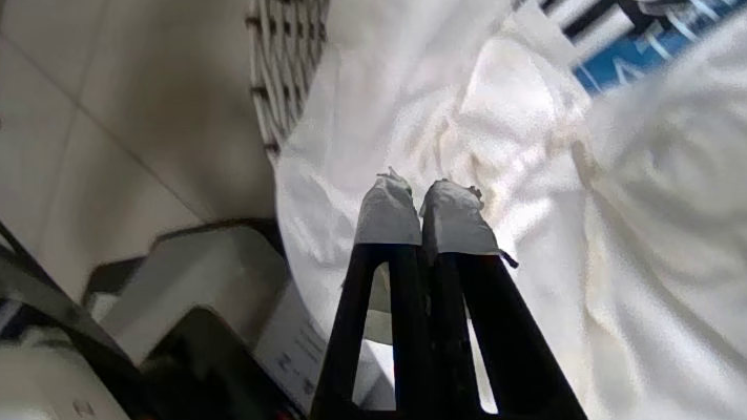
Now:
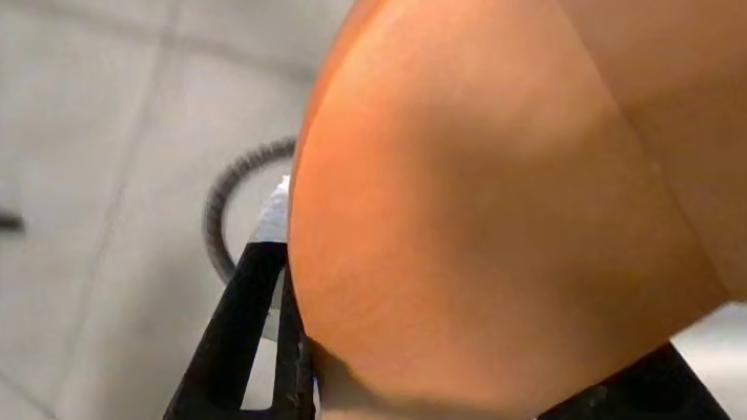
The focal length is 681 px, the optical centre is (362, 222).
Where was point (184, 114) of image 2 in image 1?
out of view
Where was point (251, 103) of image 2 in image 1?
out of view
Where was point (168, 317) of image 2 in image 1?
[184, 13]
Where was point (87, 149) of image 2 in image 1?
out of view
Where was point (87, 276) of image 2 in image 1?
out of view
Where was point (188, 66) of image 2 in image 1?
out of view
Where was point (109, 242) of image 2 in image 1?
out of view
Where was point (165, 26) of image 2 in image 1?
out of view
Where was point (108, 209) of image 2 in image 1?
out of view
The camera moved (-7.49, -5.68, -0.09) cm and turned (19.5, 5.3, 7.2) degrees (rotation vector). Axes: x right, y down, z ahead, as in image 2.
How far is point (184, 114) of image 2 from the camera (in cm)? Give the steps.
Same point in image 1: out of view, so can't triangulate
Estimated depth: about 92.4 cm
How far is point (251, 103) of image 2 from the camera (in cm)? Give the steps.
Same point in image 1: out of view, so can't triangulate
Estimated depth: about 86.8 cm
